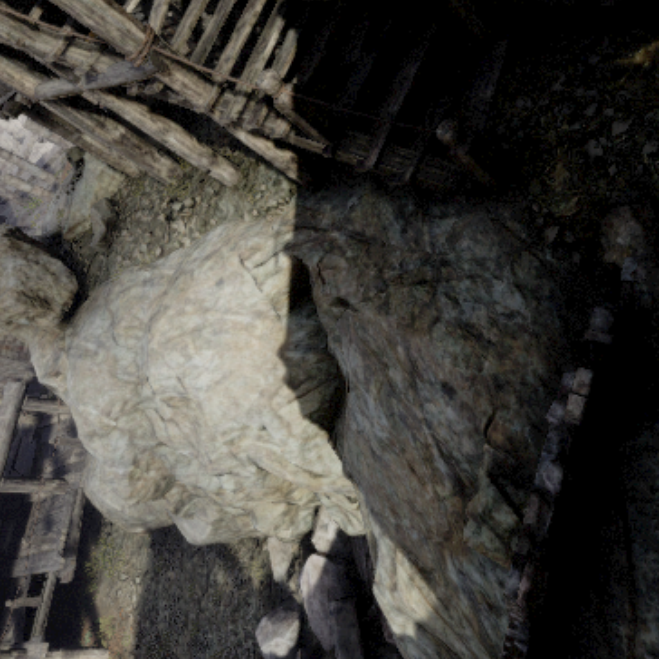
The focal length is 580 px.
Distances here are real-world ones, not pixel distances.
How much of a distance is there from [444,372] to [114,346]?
825 centimetres

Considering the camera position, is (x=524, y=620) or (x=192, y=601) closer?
(x=524, y=620)

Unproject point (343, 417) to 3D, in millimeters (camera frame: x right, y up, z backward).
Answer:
(245, -1219, -8877)

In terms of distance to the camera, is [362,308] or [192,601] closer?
[362,308]

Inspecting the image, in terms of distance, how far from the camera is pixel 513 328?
594 cm

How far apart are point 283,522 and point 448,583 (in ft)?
20.5

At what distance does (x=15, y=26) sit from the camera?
7.78 meters

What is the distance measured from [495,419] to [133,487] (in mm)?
9683

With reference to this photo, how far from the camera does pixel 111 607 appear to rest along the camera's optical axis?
19.3m

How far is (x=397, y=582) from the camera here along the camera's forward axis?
749 centimetres

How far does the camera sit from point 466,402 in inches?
242

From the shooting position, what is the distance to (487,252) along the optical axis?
6453 mm

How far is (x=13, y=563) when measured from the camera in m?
19.6

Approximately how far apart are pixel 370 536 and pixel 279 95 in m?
5.97

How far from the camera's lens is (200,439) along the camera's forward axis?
37.1ft

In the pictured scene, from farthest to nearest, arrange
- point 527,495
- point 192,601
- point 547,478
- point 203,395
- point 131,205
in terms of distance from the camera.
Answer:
point 192,601
point 131,205
point 203,395
point 527,495
point 547,478

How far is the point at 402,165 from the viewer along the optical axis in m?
6.90

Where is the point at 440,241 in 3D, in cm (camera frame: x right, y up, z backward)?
(139, 111, -697)

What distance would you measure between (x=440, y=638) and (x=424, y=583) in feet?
1.99

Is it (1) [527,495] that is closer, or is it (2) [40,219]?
(1) [527,495]

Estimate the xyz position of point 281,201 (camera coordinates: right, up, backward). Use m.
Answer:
(-0.76, 2.15, -9.45)

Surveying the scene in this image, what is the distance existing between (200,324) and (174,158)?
4.62 meters

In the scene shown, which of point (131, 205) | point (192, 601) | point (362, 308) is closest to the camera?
point (362, 308)
